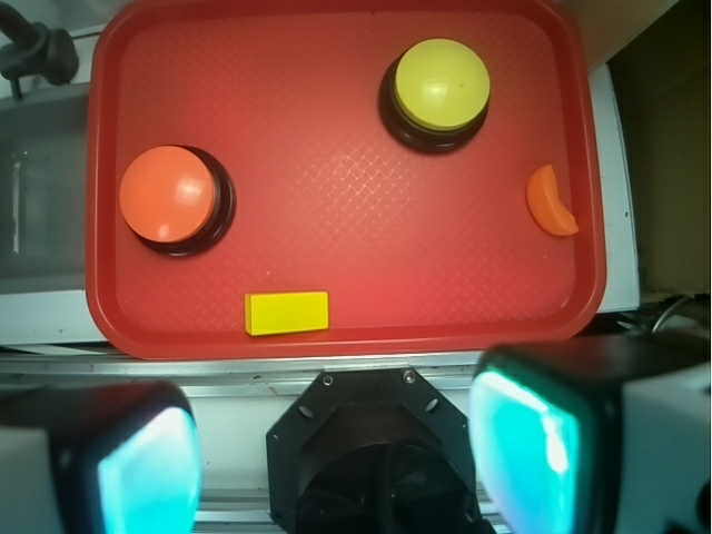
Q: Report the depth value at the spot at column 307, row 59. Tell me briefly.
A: Around 0.294 m.
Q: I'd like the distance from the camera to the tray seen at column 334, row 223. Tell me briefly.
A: Its depth is about 0.288 m.
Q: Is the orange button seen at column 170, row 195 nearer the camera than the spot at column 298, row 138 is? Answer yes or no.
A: yes
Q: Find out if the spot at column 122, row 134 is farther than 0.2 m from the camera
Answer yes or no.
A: yes
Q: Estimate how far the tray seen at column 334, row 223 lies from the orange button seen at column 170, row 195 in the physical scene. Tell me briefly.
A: Best guess: 0.120 m.
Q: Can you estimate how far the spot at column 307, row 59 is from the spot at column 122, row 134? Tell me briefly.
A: 0.163 m
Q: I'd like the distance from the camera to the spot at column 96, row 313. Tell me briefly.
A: About 0.270 m from the camera.
